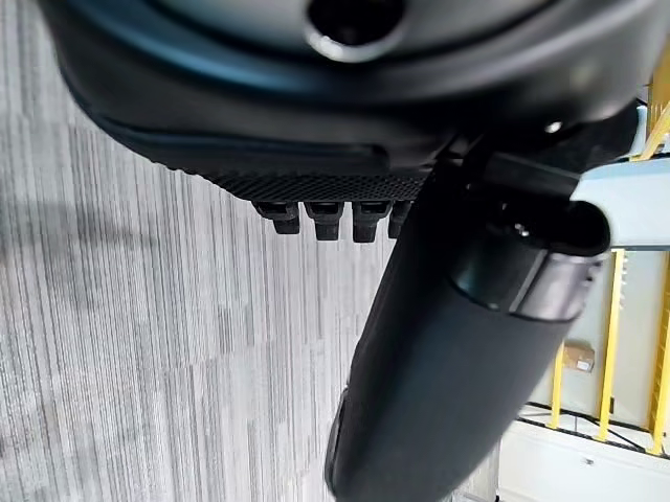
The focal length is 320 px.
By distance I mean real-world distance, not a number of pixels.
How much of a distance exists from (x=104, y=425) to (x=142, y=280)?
260 millimetres

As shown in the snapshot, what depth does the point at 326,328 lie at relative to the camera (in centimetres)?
106.5

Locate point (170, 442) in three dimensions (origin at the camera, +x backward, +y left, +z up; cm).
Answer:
(-66.2, 37.8, -37.4)

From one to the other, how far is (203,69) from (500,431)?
0.269 feet

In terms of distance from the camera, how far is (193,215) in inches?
25.35

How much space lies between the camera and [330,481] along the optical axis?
0.270 feet

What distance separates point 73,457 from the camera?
0.516m

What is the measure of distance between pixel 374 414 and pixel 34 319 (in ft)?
2.027

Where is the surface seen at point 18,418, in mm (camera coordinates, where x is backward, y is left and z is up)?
(-454, 492, -228)

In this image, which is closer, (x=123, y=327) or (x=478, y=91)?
(x=478, y=91)

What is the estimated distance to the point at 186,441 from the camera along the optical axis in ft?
2.276

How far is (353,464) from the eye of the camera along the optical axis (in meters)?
0.071

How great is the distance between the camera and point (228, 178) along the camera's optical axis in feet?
0.287

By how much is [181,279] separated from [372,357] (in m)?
0.674

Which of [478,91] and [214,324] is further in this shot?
[214,324]

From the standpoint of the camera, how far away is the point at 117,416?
1.874 feet

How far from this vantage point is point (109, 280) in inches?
21.16

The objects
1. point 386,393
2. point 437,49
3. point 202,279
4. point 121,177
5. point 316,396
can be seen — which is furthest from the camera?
point 316,396

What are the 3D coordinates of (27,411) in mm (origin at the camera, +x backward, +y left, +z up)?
(-463, 486, -220)

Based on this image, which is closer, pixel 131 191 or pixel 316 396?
pixel 131 191

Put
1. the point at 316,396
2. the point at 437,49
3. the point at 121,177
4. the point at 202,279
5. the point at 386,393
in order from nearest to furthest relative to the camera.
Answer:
the point at 437,49 → the point at 386,393 → the point at 121,177 → the point at 202,279 → the point at 316,396

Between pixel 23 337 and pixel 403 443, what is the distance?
62.8cm

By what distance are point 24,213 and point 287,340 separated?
62.9 centimetres
